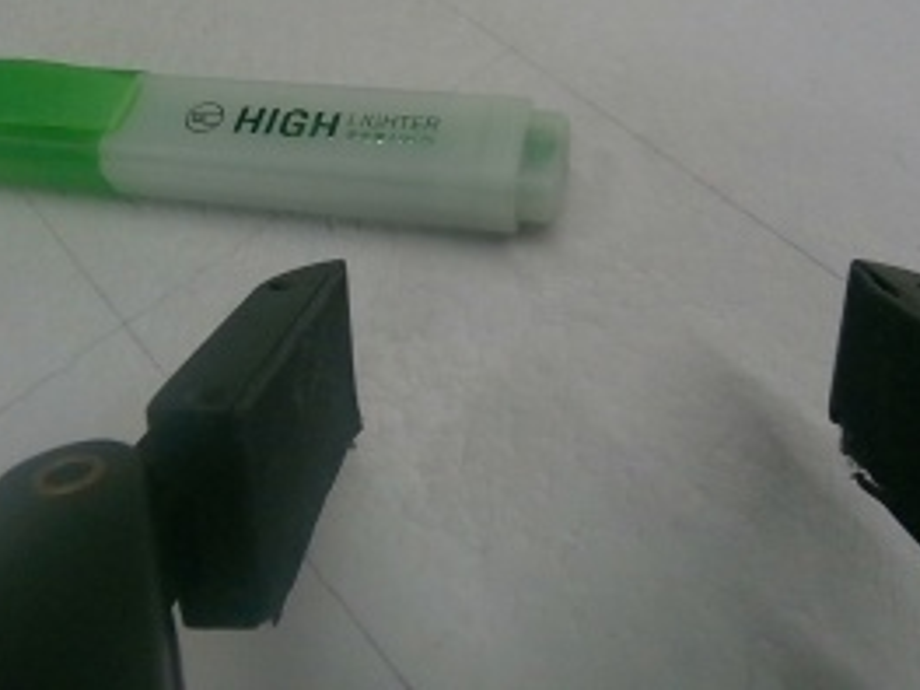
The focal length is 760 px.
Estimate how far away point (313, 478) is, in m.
0.082
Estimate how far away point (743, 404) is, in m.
0.123
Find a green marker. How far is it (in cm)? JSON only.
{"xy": [376, 155], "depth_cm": 13.2}
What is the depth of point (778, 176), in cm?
14.7
